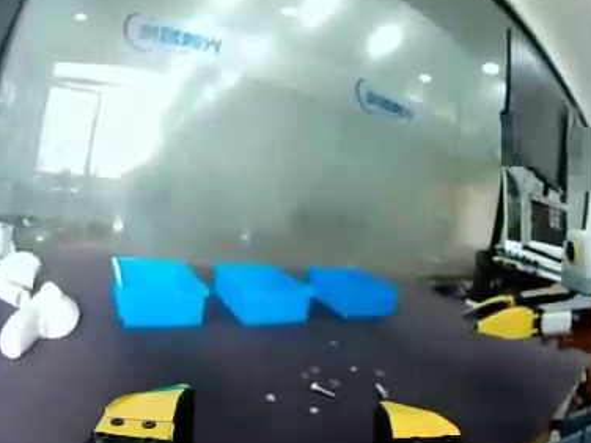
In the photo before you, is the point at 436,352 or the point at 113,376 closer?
the point at 113,376

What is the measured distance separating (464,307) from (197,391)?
2.319 ft

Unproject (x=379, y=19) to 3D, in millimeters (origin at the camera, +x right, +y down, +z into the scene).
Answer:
(275, -659, 917)

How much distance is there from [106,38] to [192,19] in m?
0.21

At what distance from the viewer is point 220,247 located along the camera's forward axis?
78.6cm

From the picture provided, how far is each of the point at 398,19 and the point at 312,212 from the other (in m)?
0.74

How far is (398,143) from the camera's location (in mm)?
1011

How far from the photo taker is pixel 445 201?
1.17 m

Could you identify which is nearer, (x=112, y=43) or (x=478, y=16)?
(x=112, y=43)

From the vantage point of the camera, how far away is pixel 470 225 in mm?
1278

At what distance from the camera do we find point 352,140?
0.93 metres

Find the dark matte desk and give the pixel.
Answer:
(7, 421)

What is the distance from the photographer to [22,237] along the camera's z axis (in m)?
0.55

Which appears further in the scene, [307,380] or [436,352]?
[436,352]

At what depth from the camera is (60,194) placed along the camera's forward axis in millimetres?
590

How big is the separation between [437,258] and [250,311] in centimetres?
95.8

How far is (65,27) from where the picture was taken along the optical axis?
0.53 meters

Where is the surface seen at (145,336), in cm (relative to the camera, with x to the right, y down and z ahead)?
(-18.1, 13.6, 35.5)
